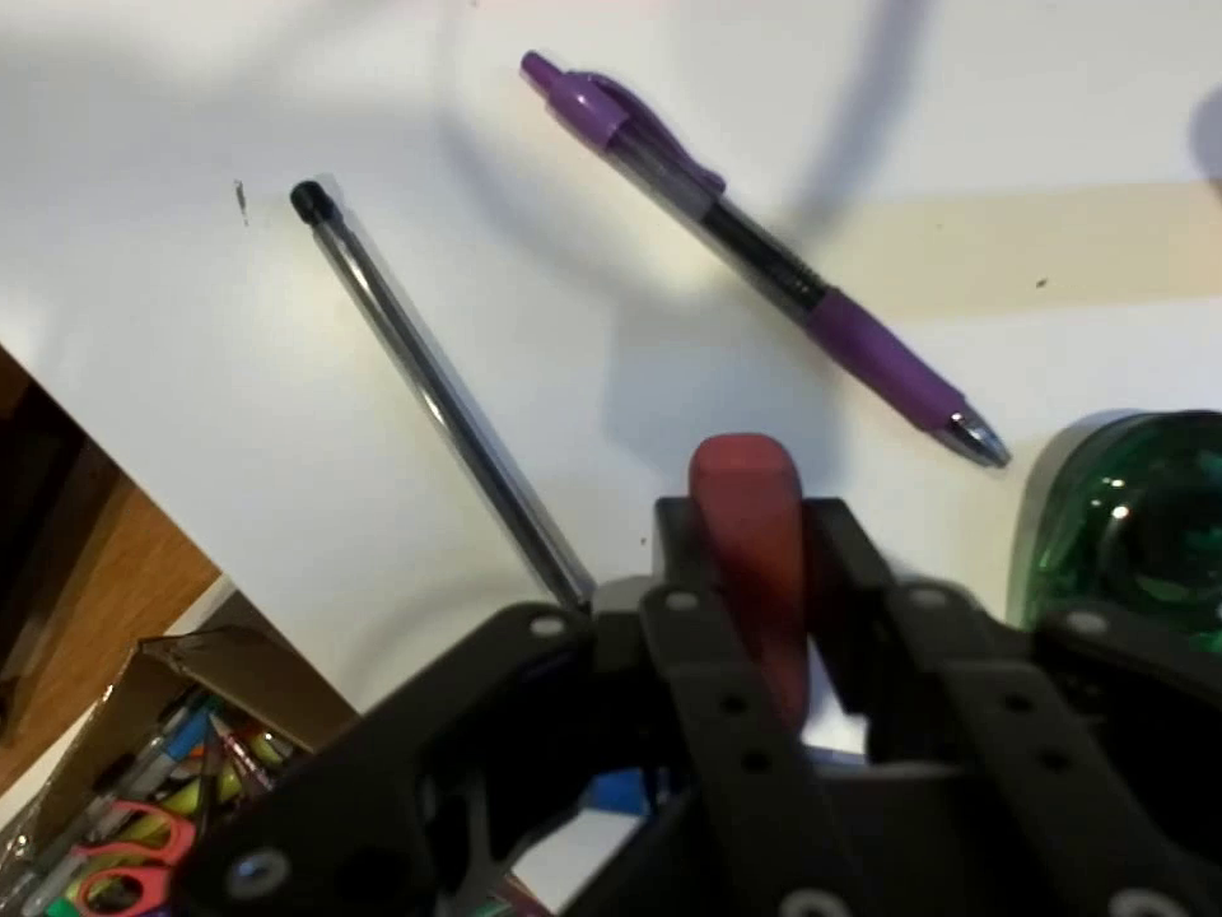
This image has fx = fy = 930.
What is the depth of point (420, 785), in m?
0.093
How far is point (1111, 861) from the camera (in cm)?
7.4
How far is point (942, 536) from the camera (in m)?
0.213
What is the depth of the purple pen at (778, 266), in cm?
21.3
